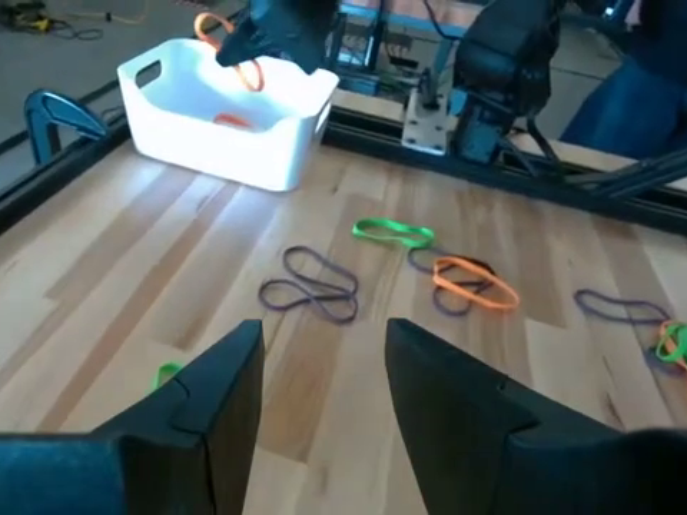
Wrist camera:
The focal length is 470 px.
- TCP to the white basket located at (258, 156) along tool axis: 33.7 centimeters
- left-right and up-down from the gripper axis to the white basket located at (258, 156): left 3.9 centimeters, up 0.1 centimeters
